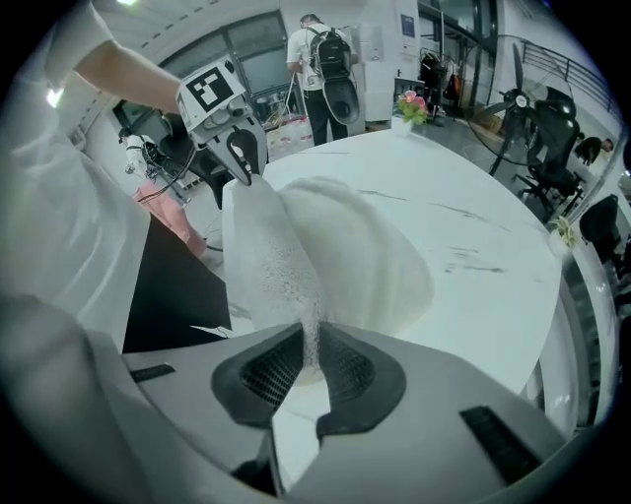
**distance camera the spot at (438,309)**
13.8 cm

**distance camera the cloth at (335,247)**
20.6 cm

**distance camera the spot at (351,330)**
9.5 cm

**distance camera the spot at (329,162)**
34.6 cm

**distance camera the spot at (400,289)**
16.1 cm

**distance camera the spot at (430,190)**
24.3 cm

